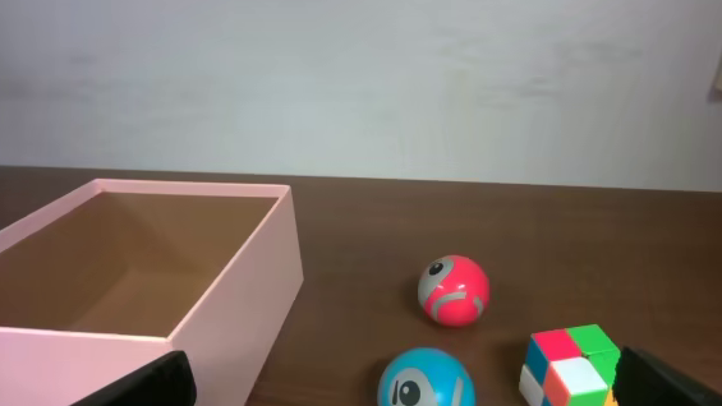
With image x growing to the right, if the target is the blue ball and the gripper is at the colour cube at (571, 358), is the error (target x minus gripper x) negative or positive?
Negative.

Would pulling the colour cube at (571, 358) to the left bring it closer to the centre of the photo?
Yes.

